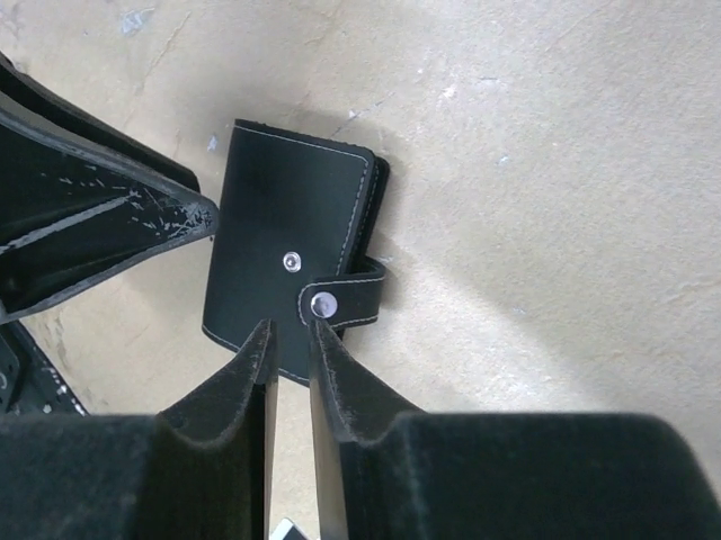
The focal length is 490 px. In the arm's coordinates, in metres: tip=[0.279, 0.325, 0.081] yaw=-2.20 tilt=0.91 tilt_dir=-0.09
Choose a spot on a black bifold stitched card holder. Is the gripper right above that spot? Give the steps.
Black bifold stitched card holder: at (293, 275)
Where the gripper would land: (361, 302)
Offset right in the picture ≈ -0.035 m
Offset up in the picture ≈ 0.007 m
Picture right, in the arm's axes = (cos(yaw), sin(yaw)) = (cos(-2.20), sin(-2.20)) = (-0.589, -0.808)
Picture up, in the arm's axes = (-sin(yaw), cos(yaw)) = (0.808, -0.589)
Move = offset right · picture right + offset up · picture up = -0.035 · (-0.589, -0.808) + 0.007 · (0.808, -0.589) = (0.026, 0.024) m
Target = tip + move = (0.279, 0.325) + (0.026, 0.024) = (0.305, 0.349) m
Length of the move = √(0.026² + 0.024²) = 0.035 m
Lined up (within 0.02 m)? 0.035 ≥ 0.02, so no
